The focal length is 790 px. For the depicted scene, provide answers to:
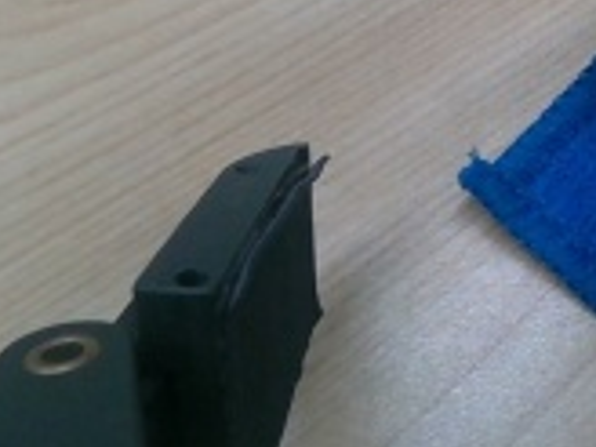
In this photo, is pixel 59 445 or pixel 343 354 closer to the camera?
pixel 59 445

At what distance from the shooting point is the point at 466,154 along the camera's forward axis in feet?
0.41

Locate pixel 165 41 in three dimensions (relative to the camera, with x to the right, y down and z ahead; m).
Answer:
(-0.023, -0.033, 0.145)

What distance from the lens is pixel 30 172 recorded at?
0.14 metres

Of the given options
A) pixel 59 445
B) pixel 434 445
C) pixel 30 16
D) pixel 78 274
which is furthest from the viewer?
pixel 30 16

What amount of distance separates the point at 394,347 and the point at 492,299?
0.052ft

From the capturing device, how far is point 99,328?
0.246 ft

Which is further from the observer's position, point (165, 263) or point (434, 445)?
point (434, 445)

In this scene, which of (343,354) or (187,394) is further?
(343,354)

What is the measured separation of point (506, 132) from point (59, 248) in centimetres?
7.2

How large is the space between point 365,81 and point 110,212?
0.05m

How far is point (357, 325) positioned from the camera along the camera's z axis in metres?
0.12

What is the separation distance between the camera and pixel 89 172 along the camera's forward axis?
13.6 cm

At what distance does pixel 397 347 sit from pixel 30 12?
9.4 cm

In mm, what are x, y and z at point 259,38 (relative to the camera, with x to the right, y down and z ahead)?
(-6, -33, 142)

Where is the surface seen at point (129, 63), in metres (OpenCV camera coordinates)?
(-0.029, -0.028, 0.145)

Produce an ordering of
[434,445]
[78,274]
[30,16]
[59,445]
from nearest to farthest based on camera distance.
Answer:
[59,445] → [434,445] → [78,274] → [30,16]

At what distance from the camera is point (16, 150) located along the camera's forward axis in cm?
14.1

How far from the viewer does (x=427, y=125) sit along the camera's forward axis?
0.419 feet

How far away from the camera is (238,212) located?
3.32 inches

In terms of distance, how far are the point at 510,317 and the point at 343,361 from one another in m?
0.03

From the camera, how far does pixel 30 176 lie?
0.14 metres

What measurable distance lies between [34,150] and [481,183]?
0.244 feet
